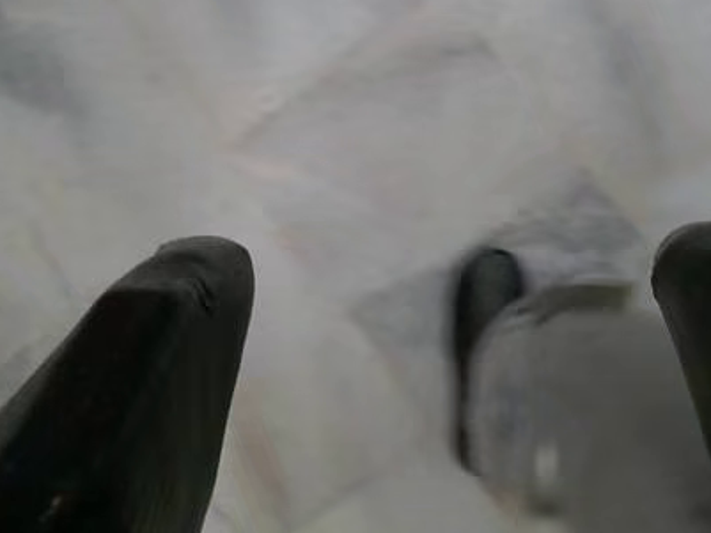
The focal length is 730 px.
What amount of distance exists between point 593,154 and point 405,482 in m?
0.329

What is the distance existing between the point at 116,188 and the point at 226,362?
0.584 meters

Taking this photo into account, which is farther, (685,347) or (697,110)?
(697,110)

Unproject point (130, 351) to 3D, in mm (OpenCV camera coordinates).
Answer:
(-21, 8, 69)

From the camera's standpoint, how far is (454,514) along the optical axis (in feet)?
2.103

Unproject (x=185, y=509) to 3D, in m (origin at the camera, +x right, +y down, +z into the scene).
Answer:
(-0.017, 0.025, 0.077)

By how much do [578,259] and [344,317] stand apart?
0.208 m

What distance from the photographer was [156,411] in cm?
6.6

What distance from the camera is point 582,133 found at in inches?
23.11

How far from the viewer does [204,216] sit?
63.2 centimetres

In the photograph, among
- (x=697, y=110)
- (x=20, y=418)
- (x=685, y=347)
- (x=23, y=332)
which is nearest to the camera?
(x=20, y=418)

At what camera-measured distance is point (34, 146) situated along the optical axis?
25.26 inches

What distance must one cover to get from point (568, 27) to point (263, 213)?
0.301m

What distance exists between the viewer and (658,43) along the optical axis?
563 mm

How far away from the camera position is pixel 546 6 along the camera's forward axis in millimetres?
571

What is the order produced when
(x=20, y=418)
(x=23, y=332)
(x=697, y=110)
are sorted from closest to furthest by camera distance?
1. (x=20, y=418)
2. (x=697, y=110)
3. (x=23, y=332)

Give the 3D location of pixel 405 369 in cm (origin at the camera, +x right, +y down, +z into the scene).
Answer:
(4.4, 8.9, 63.2)

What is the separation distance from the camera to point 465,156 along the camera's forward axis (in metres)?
0.601

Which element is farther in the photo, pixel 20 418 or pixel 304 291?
pixel 304 291

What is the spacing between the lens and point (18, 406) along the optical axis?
6.5 cm

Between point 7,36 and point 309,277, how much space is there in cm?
33.4

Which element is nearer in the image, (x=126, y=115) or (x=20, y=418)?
(x=20, y=418)
